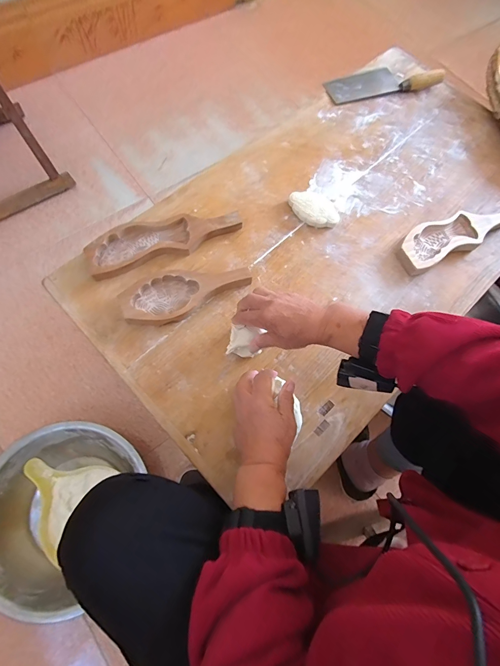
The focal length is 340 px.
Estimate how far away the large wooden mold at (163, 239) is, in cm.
58.3
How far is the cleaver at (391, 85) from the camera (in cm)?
75.4
